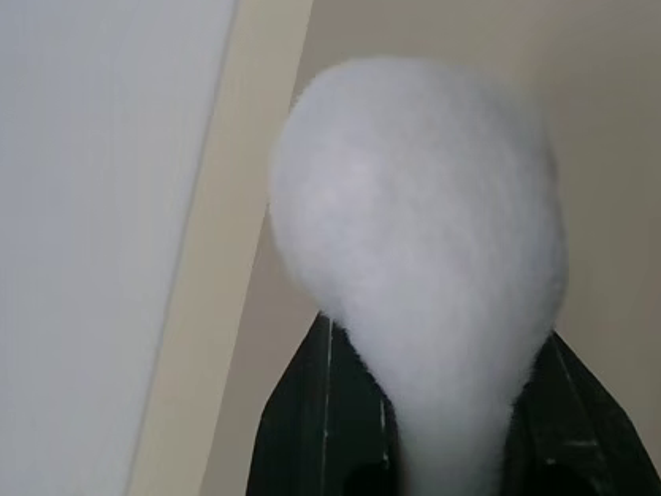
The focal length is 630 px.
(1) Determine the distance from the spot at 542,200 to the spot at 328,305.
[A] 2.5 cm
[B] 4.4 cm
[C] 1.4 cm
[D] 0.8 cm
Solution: [A] 2.5 cm
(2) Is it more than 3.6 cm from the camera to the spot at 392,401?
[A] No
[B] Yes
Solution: [B] Yes
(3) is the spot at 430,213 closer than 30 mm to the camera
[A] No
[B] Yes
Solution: [A] No
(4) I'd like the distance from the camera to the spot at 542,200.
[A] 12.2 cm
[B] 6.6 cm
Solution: [B] 6.6 cm
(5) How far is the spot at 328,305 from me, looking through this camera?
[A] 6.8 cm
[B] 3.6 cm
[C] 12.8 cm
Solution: [A] 6.8 cm
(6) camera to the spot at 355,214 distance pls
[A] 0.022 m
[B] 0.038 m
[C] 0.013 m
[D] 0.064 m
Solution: [D] 0.064 m
